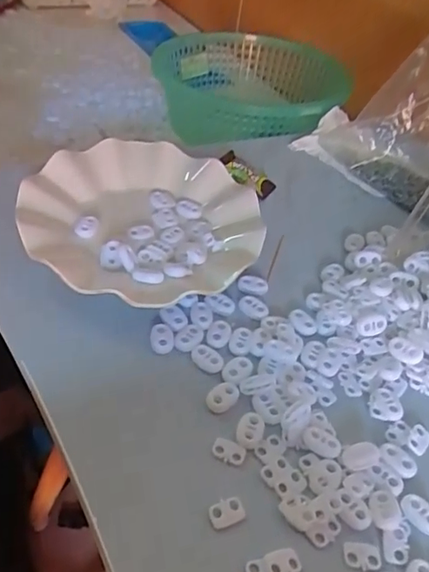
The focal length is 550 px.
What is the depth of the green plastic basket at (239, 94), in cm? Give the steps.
Edges: (164, 94), (349, 74)
Actual size ≈ 22.3 cm
Size in pixels = √((349 - 164)² + (94 - 74)²) = 186 px
Distance = focal length × actual size / size in pixels = 550 × 22.3 / 186 = 65.9 cm
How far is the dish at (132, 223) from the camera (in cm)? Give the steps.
Edges: (17, 228), (267, 228)
Actual size ≈ 18.8 cm
Size in pixels = 267 - 17 = 250 px
Distance = focal length × actual size / size in pixels = 550 × 18.8 / 250 = 41.4 cm
